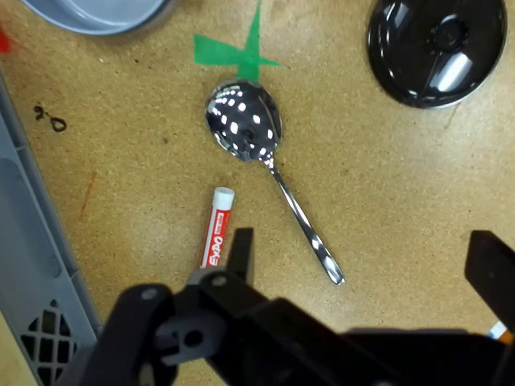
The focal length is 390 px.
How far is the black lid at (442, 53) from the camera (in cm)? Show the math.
Real span ≈ 11.4 cm
Endpoints: (368, 53), (500, 53)
Span in pixels = 500 - 368 = 132 px
Depth = focal length × real span / span in pixels = 390 × 11.4 / 132 = 33.7 cm
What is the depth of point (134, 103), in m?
0.347
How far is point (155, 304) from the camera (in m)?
0.102
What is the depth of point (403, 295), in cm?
43.3
